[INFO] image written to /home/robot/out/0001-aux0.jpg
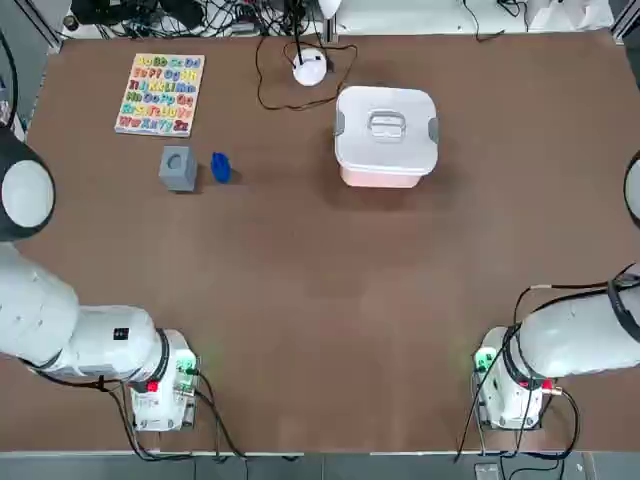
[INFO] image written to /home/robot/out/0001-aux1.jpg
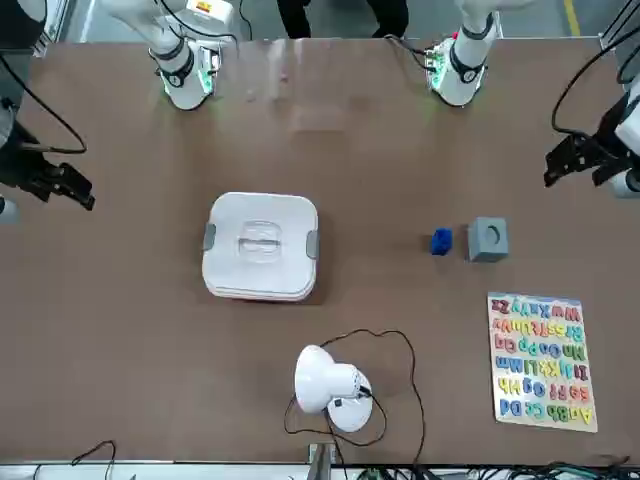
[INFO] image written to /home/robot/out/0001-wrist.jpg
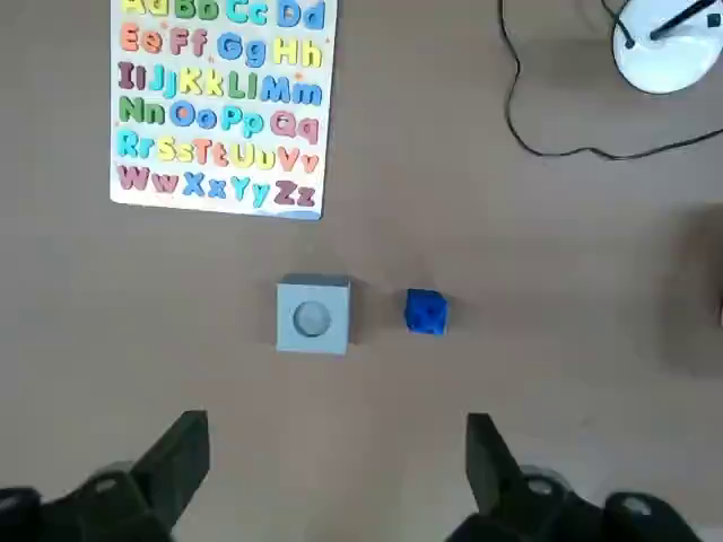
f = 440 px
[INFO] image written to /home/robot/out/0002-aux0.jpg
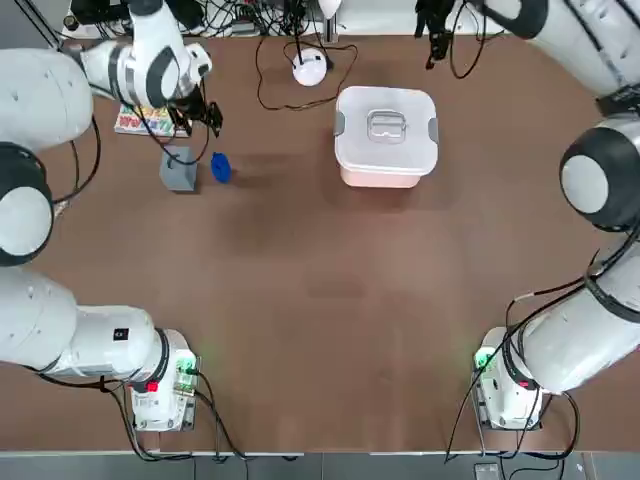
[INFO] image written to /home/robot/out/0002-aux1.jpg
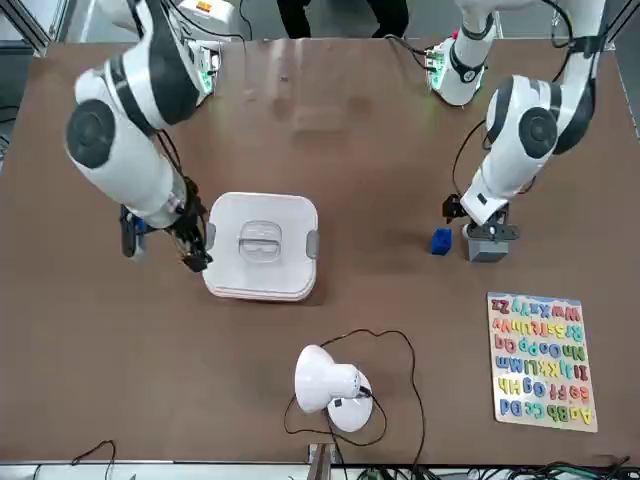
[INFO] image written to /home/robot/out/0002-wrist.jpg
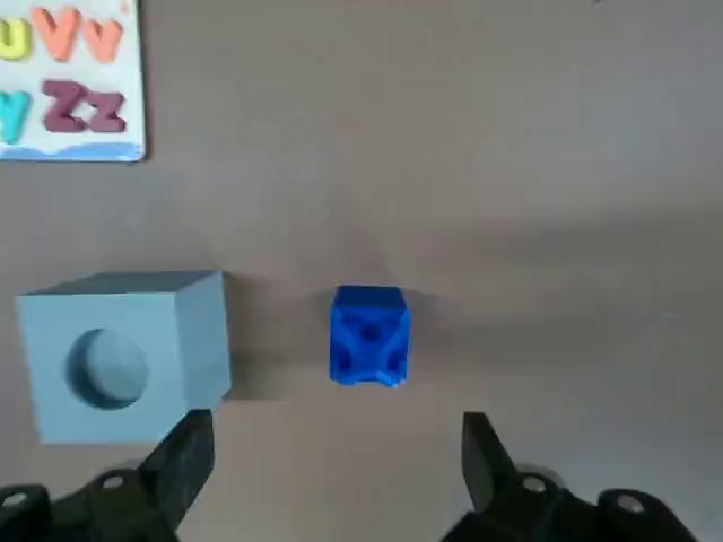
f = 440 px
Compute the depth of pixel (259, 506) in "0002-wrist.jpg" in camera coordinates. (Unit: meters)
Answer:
Approximately 0.35 m.
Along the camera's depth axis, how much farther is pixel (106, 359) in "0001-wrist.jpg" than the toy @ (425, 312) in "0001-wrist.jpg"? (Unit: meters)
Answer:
Approximately 0.10 m.
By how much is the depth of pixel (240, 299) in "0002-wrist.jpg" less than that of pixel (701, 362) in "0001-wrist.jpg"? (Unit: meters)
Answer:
0.33 m.
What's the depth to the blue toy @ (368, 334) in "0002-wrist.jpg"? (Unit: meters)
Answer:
Approximately 0.25 m.
